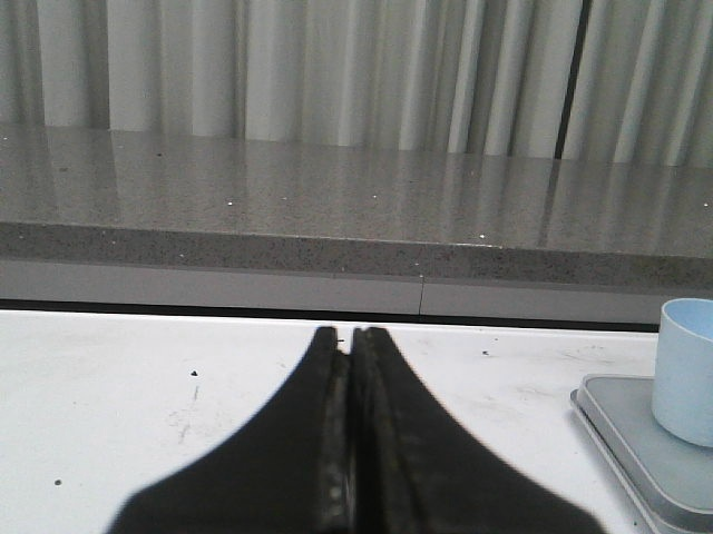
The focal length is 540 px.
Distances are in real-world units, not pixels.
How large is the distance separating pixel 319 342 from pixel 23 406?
0.41 m

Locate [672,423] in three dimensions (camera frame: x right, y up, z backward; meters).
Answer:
(0.216, -0.124, -0.378)

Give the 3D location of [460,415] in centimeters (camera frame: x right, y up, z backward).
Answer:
(8.5, -14.2, -44.9)

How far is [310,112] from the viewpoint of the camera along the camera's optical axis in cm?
115.8

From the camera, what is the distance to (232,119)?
1.14 m

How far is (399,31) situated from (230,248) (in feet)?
2.40

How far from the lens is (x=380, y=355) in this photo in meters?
0.11

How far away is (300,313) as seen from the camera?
0.60 m

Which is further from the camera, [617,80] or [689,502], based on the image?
[617,80]

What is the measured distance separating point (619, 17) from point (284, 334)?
0.99 m

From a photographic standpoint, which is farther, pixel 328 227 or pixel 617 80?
pixel 617 80

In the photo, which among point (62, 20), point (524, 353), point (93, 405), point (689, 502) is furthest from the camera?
point (62, 20)

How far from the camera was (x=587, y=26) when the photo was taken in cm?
111.6

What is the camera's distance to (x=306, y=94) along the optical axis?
1144 mm

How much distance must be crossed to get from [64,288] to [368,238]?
32.0cm

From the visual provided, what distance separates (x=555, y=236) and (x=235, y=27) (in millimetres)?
778

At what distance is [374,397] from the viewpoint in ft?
0.30

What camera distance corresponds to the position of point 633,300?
61.0 centimetres

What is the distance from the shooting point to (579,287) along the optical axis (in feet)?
1.96

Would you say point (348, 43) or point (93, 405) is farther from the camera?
point (348, 43)

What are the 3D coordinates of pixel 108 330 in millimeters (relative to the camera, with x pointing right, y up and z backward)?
(-244, -87, -541)

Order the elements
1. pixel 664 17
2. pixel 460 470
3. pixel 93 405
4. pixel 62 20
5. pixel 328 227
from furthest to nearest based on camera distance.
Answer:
pixel 664 17 → pixel 62 20 → pixel 328 227 → pixel 93 405 → pixel 460 470

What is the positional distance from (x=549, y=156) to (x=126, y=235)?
927 mm
